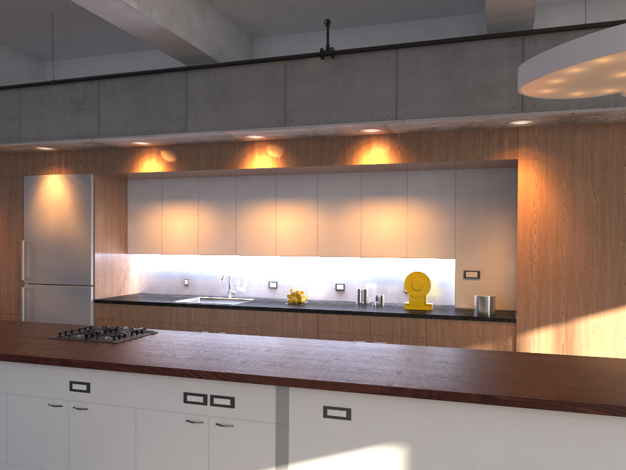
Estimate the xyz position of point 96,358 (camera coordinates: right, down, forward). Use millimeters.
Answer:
(-1511, 706, 3413)

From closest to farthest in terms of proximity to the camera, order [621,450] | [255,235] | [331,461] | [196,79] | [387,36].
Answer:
[621,450], [331,461], [196,79], [387,36], [255,235]

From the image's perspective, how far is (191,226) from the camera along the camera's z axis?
20.6 feet

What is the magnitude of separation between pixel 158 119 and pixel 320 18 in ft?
6.28

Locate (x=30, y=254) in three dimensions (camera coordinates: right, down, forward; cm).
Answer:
(-352, 9, 623)

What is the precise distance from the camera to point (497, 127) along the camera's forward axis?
4.75 m

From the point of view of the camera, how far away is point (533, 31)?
4.13m

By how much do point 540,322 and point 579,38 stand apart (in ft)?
8.49

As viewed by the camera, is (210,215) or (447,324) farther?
(210,215)

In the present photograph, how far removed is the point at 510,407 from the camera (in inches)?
108

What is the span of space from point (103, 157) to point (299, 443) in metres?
4.30

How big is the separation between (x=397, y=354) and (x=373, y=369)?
0.47 metres

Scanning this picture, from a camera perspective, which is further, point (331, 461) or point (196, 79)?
point (196, 79)

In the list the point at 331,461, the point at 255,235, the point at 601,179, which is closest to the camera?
the point at 331,461

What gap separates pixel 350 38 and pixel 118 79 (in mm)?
2397

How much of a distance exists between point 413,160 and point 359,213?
0.96m

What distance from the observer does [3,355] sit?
11.7 ft

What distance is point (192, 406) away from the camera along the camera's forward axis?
328 cm

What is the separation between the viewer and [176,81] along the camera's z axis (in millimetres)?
5148

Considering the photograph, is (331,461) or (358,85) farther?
(358,85)

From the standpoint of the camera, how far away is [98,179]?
6074 mm

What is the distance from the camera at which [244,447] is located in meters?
3.18

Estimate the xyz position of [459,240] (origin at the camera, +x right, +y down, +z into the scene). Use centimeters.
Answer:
(123, -6, 542)
